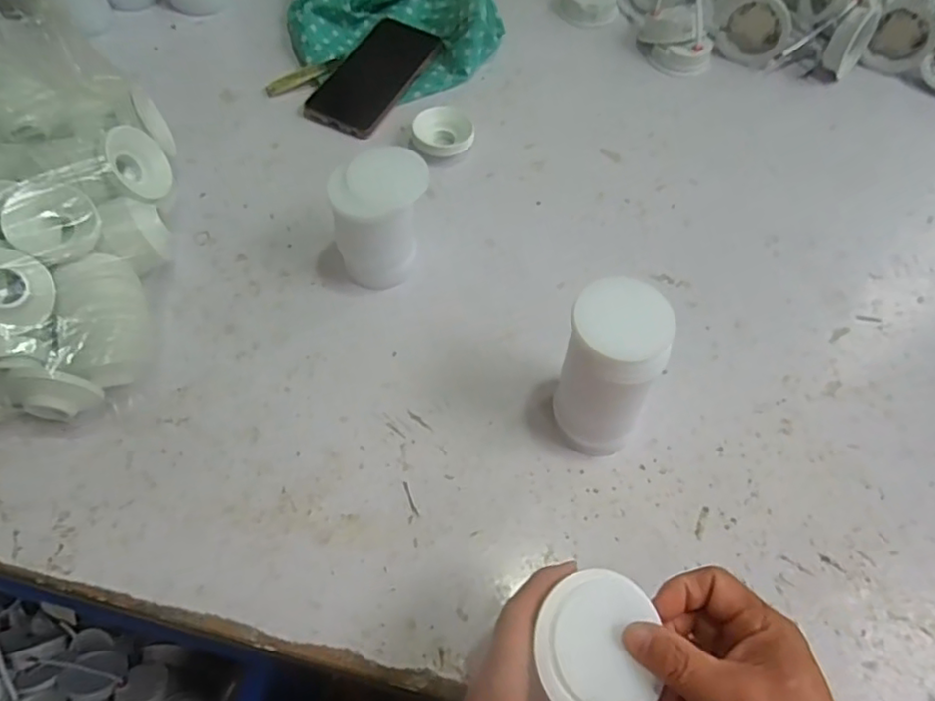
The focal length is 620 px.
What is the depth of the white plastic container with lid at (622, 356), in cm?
40.7
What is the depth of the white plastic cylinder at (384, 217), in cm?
48.4
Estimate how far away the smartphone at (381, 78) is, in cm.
63.6
